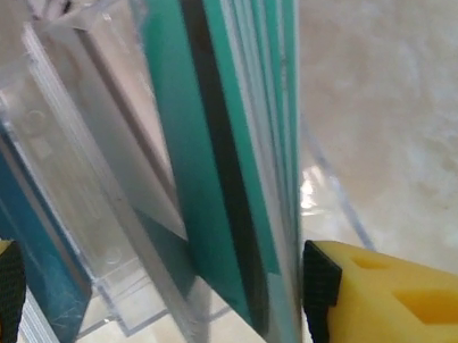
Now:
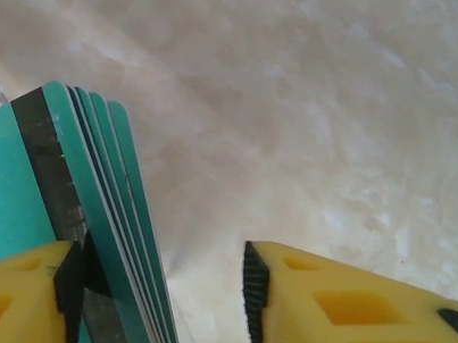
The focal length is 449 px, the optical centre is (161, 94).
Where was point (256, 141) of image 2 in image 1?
[349, 74]
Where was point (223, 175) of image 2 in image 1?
[317, 103]
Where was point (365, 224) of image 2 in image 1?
[443, 164]
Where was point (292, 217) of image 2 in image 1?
[377, 150]
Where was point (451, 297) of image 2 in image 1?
out of view
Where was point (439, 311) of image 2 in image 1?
on the gripper
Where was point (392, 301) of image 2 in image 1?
on the gripper
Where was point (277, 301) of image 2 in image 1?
on the gripper
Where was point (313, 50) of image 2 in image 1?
out of view
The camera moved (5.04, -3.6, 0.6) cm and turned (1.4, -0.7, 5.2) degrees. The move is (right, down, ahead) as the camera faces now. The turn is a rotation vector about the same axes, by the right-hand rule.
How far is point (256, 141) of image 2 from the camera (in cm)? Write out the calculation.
Match in image 1: (349, 74)
Lens distortion: small
Without the rotation = (349, 74) rotated by (-1.4, 0.7, -5.2) degrees = (353, 68)
Shift in x = 353 - 256 = 97 px
Pixels from centre = 353 - 161 = 192 px
Depth = (focal length * move right - pixels from centre * move ahead) / shift = (449 * 5.04 - 192 * 0.6) / 97 = (2262.96 - 115.2) / 97 = 2147.76 / 97 = 22.1 cm
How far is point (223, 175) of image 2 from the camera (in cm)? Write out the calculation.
Match in image 1: (317, 103)
Lens distortion: small
Without the rotation = (317, 103) rotated by (-1.4, 0.7, -5.2) degrees = (324, 100)
Shift in x = 324 - 223 = 101 px
Pixels from centre = 324 - 161 = 163 px
Depth = (focal length * move right - pixels from centre * move ahead) / shift = (449 * 5.04 - 163 * 0.6) / 101 = (2262.96 - 97.8) / 101 = 2165.16 / 101 = 21.4 cm
